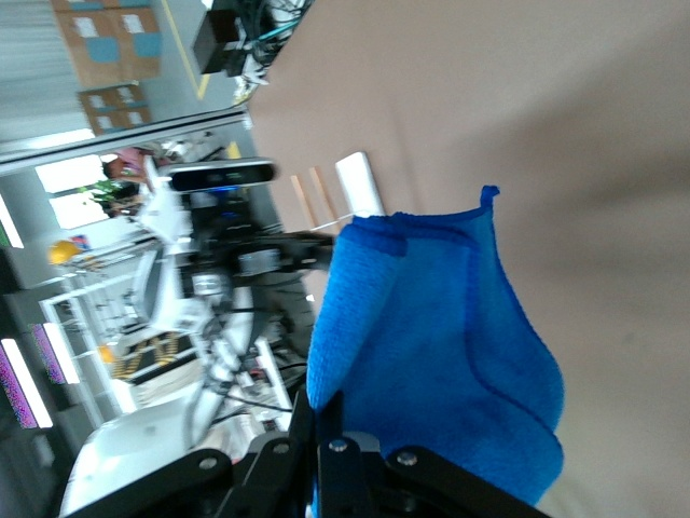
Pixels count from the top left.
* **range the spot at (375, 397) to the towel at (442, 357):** 34 millimeters
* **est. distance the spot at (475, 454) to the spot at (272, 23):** 1100 millimeters
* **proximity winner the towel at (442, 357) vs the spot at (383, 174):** the towel at (442, 357)
